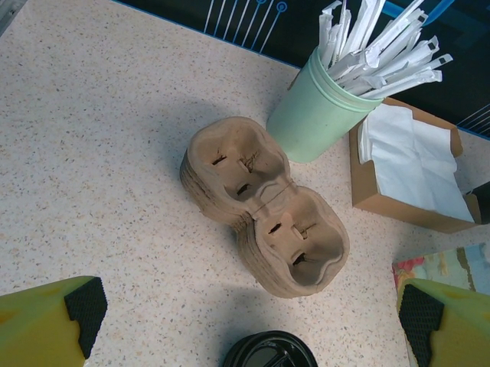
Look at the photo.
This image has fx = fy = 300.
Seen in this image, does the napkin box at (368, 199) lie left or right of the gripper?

Right

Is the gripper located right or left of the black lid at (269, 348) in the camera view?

Left

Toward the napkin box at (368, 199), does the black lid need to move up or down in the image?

Up

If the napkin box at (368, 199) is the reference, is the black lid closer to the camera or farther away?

Closer

